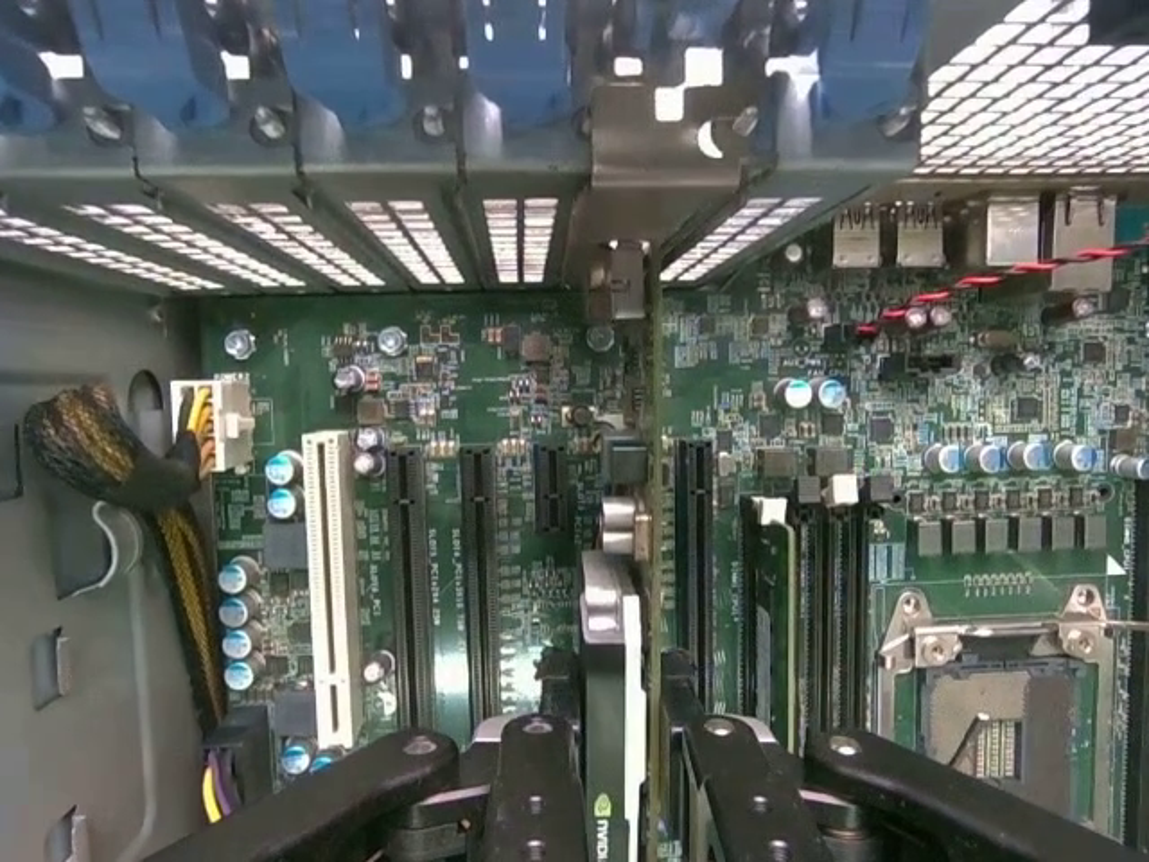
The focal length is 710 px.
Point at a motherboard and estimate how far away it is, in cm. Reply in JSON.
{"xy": [894, 555], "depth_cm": 21.4}
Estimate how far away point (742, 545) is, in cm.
21.0
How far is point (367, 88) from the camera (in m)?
0.083
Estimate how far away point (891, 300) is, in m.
0.207
